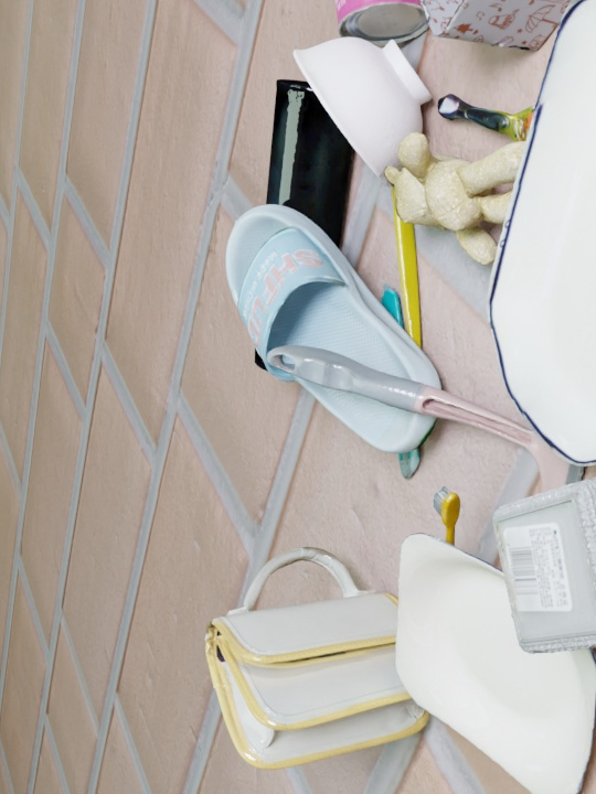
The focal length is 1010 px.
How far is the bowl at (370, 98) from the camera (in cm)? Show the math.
Edges: (294, 50), (383, 174)
Real size across the view ≈ 11.1 cm
Size in pixels = √((383 − 294)² + (174 − 50)²) = 153 px
Depth = focal length × real size / size in pixels = 1010 × 11.1 / 153 = 73.3 cm
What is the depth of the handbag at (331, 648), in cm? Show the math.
Edges: (280, 555), (335, 756)
Real size across the view ≈ 16.1 cm
Size in pixels = √((335 − 280)² + (756 − 555)²) = 208 px
Depth = focal length × real size / size in pixels = 1010 × 16.1 / 208 = 78.2 cm
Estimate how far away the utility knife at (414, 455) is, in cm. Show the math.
Edges: (390, 288), (411, 477)
Real size across the view ≈ 15.0 cm
Size in pixels = √((411 − 390)² + (477 − 288)²) = 190 px
Depth = focal length × real size / size in pixels = 1010 × 15.0 / 190 = 79.7 cm
